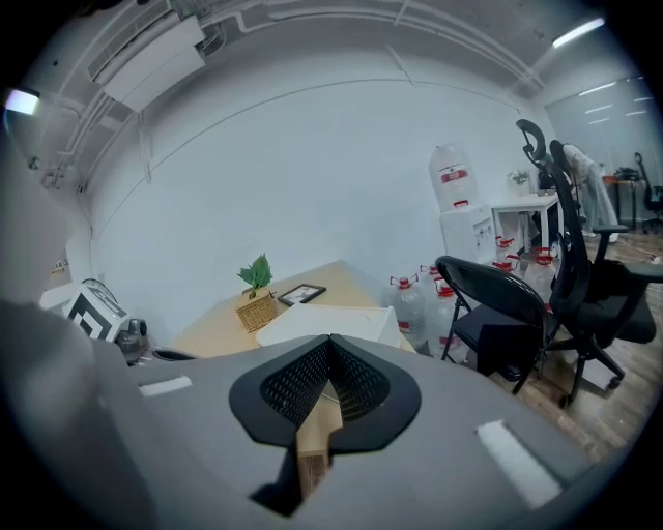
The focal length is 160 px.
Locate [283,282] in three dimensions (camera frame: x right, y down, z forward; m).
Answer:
(-0.323, 0.142, 0.994)

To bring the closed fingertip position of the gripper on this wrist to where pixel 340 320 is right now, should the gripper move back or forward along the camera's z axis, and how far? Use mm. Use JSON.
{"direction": "forward", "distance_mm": 162}

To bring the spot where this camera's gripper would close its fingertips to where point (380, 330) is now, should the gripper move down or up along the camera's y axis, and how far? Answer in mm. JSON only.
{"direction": "down", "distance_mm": 43}

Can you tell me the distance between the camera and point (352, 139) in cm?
95.2

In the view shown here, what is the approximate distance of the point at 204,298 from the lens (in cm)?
101.0

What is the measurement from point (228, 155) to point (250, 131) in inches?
9.28

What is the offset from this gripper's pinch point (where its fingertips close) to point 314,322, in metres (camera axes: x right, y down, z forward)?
(-0.028, 0.067, 0.183)

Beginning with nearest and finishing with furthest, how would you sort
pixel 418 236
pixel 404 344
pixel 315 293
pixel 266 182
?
pixel 404 344 → pixel 315 293 → pixel 266 182 → pixel 418 236

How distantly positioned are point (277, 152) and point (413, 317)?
4.672 feet

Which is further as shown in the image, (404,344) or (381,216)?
(381,216)

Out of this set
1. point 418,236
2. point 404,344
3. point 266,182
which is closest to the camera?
point 404,344

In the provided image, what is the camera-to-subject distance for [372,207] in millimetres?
1045

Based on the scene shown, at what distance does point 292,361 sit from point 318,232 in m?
1.00

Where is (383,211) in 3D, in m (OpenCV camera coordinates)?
(0.365, -0.348, 1.055)

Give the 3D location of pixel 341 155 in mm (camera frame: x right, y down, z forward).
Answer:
(61, -729, 968)

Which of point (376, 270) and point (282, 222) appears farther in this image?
point (376, 270)

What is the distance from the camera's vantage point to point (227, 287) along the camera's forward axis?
1024 mm

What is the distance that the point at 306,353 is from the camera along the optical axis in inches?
3.10

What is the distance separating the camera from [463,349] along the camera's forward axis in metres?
0.66

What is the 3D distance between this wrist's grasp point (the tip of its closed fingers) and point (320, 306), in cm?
24.2

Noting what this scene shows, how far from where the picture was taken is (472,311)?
602 millimetres

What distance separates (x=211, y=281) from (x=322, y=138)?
1320 millimetres

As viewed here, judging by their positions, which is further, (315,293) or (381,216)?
(381,216)

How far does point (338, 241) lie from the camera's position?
3.481 ft

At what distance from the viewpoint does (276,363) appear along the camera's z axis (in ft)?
0.21

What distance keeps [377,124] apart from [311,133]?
1.677 ft

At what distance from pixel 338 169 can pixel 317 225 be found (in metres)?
0.42
